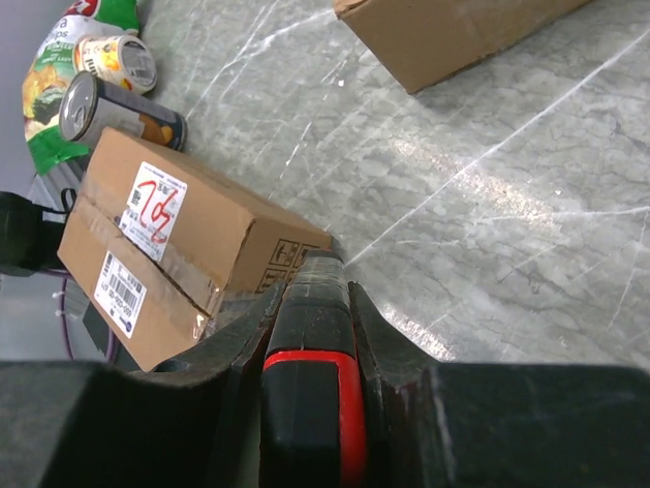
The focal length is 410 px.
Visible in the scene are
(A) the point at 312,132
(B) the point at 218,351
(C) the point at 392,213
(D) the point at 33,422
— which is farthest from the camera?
(A) the point at 312,132

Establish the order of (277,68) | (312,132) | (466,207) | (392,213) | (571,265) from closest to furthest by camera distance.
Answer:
(571,265)
(466,207)
(392,213)
(312,132)
(277,68)

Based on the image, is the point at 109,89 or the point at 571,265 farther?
the point at 109,89

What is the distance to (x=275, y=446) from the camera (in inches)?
2.60

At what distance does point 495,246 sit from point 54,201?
696 millimetres

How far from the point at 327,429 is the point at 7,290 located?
87.5 cm

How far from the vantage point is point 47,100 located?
19.85 inches

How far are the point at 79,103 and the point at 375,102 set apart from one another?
0.307 metres

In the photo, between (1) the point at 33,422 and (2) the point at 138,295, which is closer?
(1) the point at 33,422

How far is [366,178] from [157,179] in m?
0.169

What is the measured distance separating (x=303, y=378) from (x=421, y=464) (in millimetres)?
36

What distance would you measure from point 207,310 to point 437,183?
18.3 centimetres

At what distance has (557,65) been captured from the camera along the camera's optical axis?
253 mm

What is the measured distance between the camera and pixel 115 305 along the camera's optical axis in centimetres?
33.8

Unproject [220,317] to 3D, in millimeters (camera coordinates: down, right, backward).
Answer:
(49, -69, -269)

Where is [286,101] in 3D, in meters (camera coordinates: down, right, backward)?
(-0.137, -0.037, -0.392)

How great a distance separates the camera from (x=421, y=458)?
1.68 inches

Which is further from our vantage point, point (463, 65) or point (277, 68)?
point (277, 68)

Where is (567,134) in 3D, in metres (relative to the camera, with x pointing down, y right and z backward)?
(-0.067, 0.149, -0.244)

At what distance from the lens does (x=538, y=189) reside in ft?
0.820

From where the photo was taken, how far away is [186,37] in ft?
1.696

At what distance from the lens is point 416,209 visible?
0.972 feet

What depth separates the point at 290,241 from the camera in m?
0.292
